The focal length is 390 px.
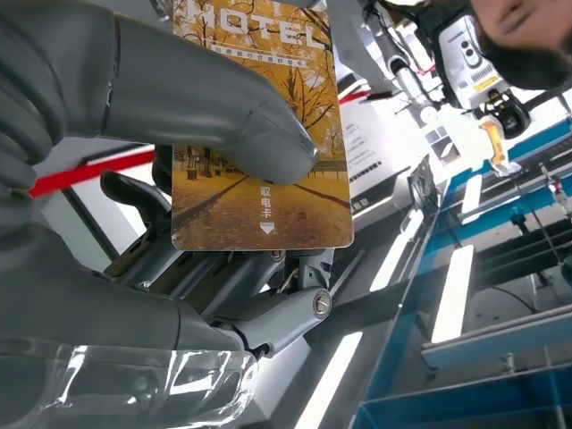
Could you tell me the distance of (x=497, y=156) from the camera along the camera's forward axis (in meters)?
1.758

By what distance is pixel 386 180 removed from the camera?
20.638 ft

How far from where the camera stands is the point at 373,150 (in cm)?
626.0

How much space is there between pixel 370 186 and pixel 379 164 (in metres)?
0.386

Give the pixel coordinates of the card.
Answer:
(264, 193)

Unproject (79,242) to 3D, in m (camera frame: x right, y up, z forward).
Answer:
(-1.802, -0.248, 3.414)

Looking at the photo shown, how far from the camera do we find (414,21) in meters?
1.847

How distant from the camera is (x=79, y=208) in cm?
331.1

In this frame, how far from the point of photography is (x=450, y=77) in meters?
1.733

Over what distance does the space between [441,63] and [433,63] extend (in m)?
0.101

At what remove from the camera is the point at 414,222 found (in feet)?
13.995

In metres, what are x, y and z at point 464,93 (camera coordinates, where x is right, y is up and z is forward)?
(0.814, 0.552, 1.727)

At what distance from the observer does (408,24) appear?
6.271ft
